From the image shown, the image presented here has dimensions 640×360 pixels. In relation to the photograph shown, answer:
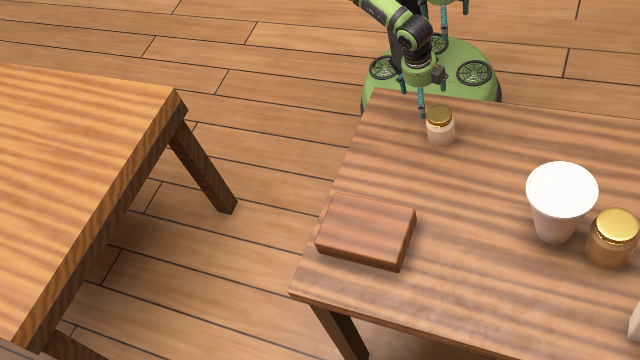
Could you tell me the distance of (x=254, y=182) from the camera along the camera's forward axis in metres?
2.530

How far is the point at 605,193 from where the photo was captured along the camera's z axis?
1391 millimetres

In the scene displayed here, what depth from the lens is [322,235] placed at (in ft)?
4.730

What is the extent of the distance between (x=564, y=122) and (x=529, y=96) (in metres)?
0.961

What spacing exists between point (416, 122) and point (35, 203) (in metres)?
1.178

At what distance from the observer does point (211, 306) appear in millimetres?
2235

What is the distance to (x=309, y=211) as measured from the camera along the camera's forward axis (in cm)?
237.6

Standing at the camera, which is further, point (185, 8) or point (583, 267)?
point (185, 8)

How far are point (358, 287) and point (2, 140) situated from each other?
136.6 cm

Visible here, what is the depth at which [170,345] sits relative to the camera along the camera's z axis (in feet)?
7.163

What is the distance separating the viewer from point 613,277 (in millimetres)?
1275

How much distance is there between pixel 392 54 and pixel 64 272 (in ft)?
4.790

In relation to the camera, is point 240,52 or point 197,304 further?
point 240,52

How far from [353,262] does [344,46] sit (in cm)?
168.4

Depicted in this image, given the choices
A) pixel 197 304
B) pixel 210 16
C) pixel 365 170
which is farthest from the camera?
pixel 210 16

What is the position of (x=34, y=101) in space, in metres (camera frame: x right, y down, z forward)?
(-1.017, -0.280, 2.043)

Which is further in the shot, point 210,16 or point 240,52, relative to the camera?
point 210,16

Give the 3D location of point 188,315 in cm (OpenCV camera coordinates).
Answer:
(-51.3, 52.8, 223.7)

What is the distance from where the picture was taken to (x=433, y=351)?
1940 millimetres

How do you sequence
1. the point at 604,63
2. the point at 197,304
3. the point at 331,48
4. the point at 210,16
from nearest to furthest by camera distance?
1. the point at 197,304
2. the point at 604,63
3. the point at 331,48
4. the point at 210,16

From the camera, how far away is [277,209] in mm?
2420

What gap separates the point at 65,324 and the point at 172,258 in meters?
0.501

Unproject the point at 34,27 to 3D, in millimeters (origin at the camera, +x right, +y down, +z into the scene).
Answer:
(-1821, -973, 3659)
